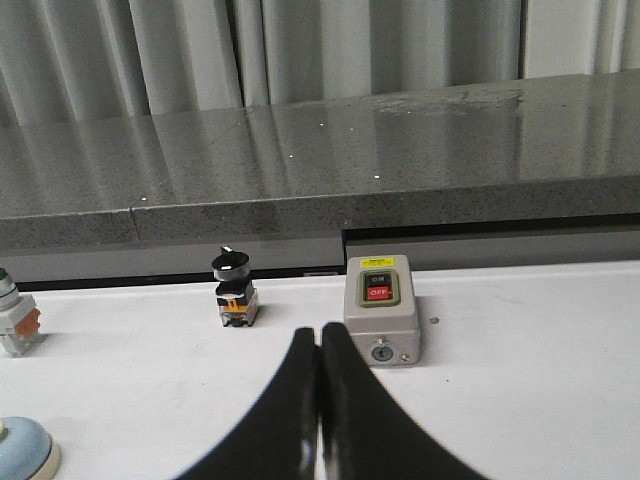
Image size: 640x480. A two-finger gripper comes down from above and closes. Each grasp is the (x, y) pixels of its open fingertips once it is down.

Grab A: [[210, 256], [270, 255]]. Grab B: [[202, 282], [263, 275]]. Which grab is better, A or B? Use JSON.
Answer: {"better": "B", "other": "misses"}

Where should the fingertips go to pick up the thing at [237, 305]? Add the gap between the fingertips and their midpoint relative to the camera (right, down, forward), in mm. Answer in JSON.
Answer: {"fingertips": [[203, 281], [262, 275]], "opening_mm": 56, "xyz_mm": [-79, 47, 461]}

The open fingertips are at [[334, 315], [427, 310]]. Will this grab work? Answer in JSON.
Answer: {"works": true}

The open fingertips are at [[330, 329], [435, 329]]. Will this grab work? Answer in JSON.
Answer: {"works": true}

